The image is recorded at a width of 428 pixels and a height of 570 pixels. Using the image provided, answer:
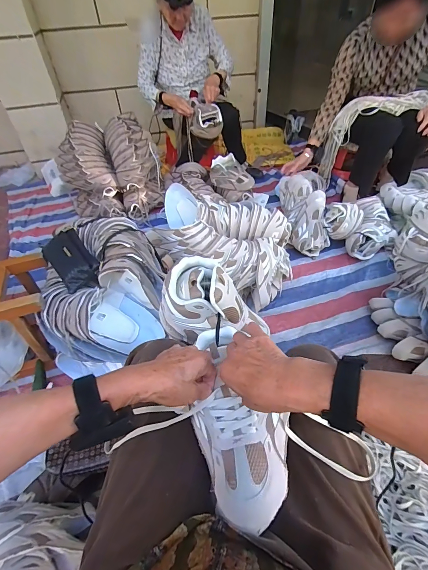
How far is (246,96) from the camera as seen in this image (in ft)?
6.13

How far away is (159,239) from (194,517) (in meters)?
0.78

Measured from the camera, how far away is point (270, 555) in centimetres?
32.9

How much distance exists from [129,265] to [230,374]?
0.56 metres

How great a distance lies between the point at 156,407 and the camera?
43.8 centimetres

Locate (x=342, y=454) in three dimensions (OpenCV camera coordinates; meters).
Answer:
(0.176, 0.234, 0.401)

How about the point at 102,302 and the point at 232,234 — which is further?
the point at 232,234

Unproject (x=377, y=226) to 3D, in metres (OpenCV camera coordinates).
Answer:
(0.669, -0.240, 1.196)

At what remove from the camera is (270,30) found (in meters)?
1.64

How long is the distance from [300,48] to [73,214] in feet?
5.26

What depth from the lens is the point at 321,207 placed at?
3.995ft

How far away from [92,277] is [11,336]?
1.090 ft

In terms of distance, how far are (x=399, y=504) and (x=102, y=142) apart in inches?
66.62

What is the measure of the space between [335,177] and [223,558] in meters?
1.56

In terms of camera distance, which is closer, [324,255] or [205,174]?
[324,255]

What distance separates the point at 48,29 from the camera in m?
1.44

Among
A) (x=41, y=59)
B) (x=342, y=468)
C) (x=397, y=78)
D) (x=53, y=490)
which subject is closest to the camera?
(x=342, y=468)

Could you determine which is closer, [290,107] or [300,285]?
[300,285]

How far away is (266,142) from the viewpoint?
188.3cm

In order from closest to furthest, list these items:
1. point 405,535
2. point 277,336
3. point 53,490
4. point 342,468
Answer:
point 342,468, point 405,535, point 53,490, point 277,336

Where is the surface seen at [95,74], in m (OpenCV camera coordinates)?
(-0.671, -1.189, 1.646)

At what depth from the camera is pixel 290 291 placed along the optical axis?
116.0cm

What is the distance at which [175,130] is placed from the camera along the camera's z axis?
1.53m
